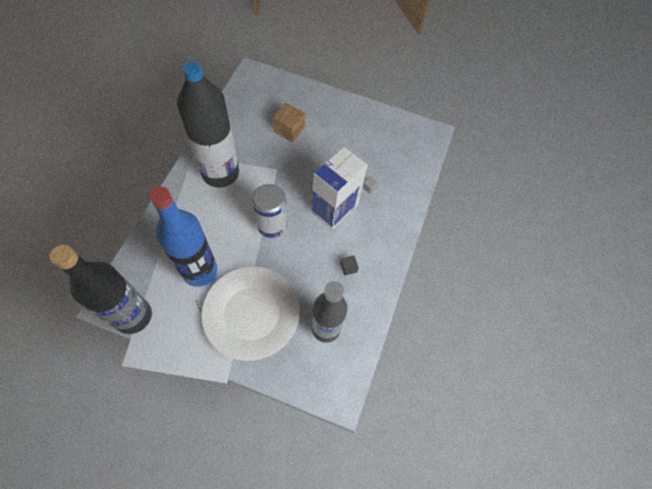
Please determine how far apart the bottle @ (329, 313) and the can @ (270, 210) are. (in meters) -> 0.249 m
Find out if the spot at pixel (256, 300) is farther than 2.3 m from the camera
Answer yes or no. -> no
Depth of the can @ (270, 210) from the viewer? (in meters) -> 0.885 m
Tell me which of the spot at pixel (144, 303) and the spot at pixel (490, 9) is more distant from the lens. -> the spot at pixel (490, 9)
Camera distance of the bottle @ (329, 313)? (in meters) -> 0.757 m
